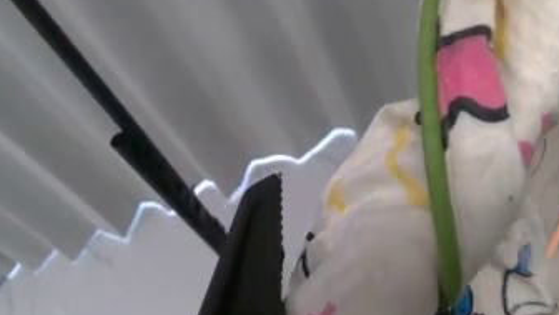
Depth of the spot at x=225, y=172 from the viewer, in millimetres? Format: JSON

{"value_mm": 1558}

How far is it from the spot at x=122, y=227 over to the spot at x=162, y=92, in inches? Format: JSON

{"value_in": 19.3}

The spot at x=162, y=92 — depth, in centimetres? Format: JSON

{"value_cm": 134.8}

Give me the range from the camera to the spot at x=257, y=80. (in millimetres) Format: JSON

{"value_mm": 1378}

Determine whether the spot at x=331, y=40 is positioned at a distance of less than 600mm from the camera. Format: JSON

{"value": false}

